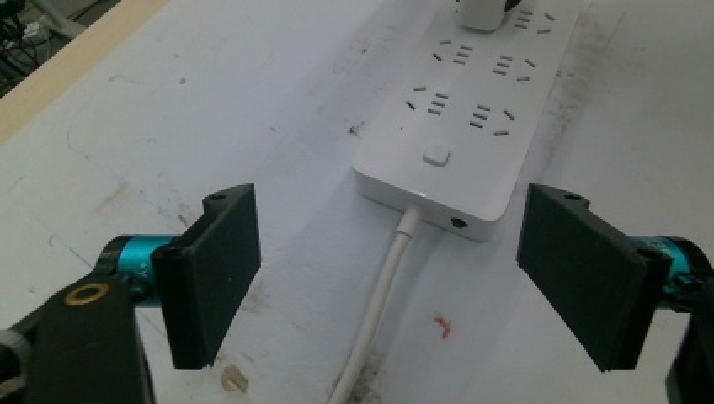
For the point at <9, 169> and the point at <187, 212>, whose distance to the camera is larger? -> The point at <9, 169>
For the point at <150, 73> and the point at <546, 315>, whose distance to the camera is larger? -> The point at <150, 73>
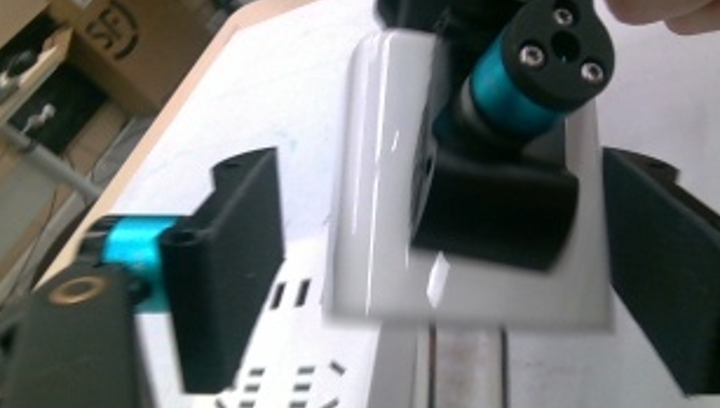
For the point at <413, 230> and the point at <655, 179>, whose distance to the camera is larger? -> The point at <413, 230>
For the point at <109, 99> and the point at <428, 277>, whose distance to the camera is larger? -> The point at <109, 99>
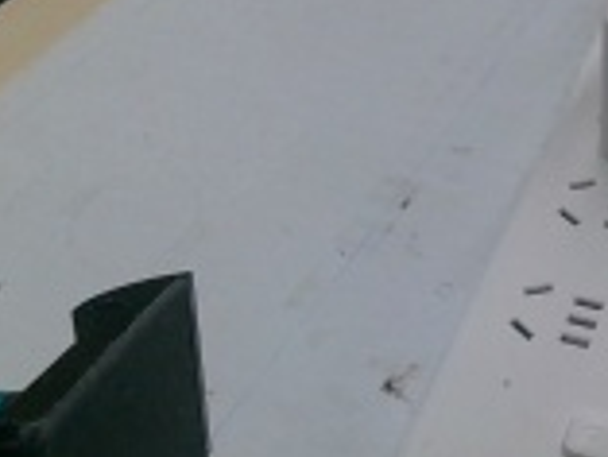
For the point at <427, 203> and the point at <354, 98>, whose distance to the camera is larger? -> The point at <354, 98>
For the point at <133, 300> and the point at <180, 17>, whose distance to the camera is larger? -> The point at <180, 17>
